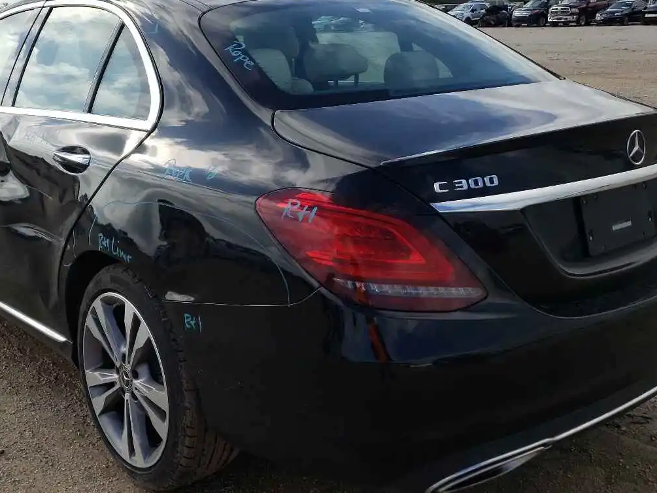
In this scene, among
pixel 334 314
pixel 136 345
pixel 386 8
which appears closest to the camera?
pixel 334 314

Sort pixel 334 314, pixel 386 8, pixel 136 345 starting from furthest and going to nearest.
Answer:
1. pixel 386 8
2. pixel 136 345
3. pixel 334 314

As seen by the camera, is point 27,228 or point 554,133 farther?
point 27,228

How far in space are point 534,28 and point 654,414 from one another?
45.6 metres

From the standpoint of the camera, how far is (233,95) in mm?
2481

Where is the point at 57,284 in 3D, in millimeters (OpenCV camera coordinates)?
(-993, 140, 2995)

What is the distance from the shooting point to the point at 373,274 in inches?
78.8

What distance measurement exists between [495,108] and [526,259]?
581 millimetres

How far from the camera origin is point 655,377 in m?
2.39

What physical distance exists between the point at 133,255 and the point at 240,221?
1.64ft

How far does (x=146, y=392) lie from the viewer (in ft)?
8.65

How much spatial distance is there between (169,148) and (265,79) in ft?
1.19

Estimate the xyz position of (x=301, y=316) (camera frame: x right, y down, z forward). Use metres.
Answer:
(-0.07, 0.18, 2.08)

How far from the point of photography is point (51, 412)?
3339 millimetres

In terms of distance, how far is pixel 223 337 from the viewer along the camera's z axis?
7.46 ft

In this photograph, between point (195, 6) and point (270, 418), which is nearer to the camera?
point (270, 418)

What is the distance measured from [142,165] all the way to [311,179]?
0.71m

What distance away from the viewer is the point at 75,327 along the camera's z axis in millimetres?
3036

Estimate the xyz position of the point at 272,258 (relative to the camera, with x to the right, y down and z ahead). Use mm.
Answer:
(-146, 31, 2130)

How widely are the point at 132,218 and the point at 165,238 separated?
19 centimetres

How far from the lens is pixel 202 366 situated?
7.75 ft

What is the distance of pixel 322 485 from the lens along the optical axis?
9.31 feet

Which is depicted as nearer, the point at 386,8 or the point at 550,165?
the point at 550,165
